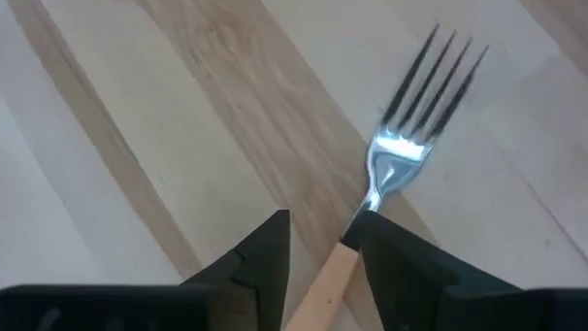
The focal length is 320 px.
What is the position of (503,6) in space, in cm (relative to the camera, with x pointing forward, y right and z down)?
(13.0, 8.6, -6.6)

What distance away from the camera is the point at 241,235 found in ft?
0.447

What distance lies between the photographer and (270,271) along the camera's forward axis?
67mm

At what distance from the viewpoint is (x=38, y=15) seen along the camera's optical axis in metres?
0.157

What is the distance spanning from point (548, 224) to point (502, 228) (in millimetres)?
17

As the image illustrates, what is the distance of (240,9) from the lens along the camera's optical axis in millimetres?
144

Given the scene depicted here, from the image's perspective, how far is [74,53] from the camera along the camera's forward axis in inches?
6.03

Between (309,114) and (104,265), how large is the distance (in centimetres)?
11.5

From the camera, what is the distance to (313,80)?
0.137m

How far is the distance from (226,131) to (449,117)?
0.094 m

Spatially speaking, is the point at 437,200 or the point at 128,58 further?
the point at 128,58

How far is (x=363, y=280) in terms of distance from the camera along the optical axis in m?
0.127

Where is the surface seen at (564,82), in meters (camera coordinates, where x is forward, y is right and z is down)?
(0.124, 0.108, -0.033)

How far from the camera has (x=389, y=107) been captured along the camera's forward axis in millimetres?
132

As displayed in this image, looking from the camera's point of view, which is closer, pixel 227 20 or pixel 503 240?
pixel 503 240

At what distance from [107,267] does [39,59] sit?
0.107 meters

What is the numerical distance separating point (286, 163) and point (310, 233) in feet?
0.102

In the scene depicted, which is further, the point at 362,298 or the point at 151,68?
the point at 151,68

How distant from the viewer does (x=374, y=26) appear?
136mm

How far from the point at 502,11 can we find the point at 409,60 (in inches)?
1.66

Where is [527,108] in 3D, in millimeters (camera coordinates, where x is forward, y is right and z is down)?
(125, 93, -23)
